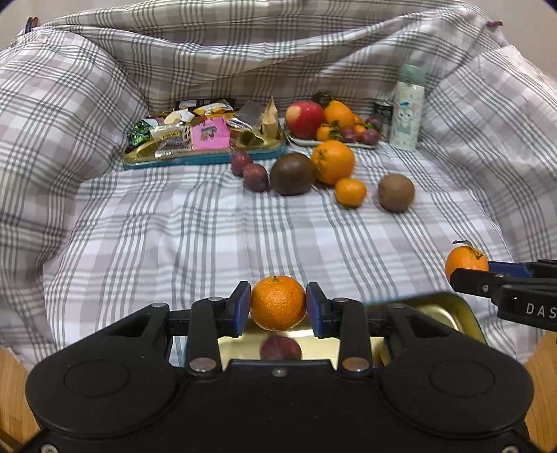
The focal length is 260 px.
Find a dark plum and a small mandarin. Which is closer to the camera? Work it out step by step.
Dark plum: at (280, 348), depth ≈ 21.0 cm
Small mandarin: at (277, 302), depth ≈ 14.4 cm
Comparison: 14.4 < 21.0
Closer: small mandarin
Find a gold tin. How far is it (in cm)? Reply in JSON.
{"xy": [449, 314], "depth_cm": 25.6}
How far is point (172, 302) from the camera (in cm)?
24.0
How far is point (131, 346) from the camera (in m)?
0.060
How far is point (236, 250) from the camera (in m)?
0.301
